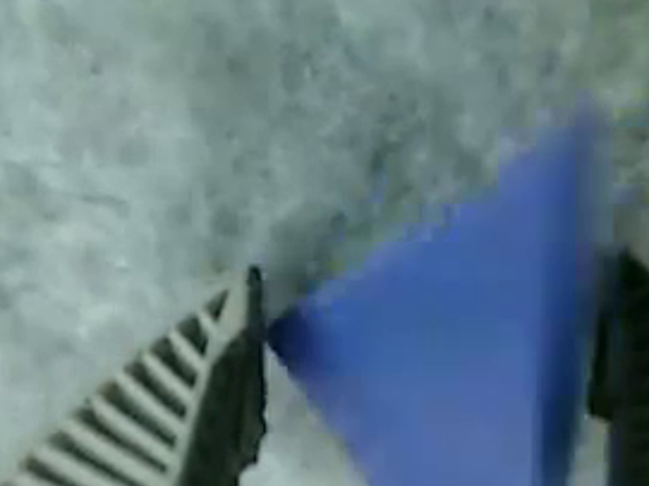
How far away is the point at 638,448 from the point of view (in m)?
0.095

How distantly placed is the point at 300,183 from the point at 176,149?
0.014 m

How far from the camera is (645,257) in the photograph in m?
0.122

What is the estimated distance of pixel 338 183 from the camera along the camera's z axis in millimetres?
119

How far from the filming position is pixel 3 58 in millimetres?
117

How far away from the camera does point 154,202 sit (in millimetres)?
123

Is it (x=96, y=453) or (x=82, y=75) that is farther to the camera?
(x=82, y=75)

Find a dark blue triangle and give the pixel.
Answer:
(468, 429)

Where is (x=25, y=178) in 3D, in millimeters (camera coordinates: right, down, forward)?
(-34, -7, 123)

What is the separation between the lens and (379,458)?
12.2 cm

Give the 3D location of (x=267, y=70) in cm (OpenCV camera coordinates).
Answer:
(-0.6, -1.8, 11.4)

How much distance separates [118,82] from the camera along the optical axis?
11.7 cm

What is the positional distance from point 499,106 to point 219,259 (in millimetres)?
37

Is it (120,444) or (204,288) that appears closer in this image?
(120,444)

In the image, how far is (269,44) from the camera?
0.370 ft

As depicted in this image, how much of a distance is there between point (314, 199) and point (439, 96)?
0.018 metres
